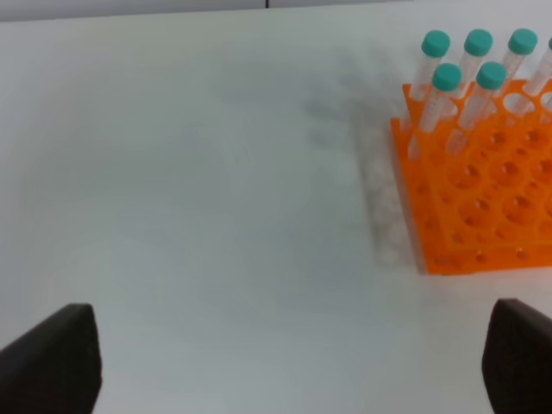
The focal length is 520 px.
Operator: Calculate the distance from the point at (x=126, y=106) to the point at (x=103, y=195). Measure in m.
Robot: 0.105 metres
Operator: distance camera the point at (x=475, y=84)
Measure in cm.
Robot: 44.6 centimetres
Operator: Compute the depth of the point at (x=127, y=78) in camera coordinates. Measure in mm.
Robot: 540 millimetres
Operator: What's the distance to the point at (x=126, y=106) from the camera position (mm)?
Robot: 520 millimetres
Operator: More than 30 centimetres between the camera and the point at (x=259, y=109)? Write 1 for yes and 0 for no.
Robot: 1
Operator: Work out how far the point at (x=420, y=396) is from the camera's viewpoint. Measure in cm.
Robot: 39.6 centimetres
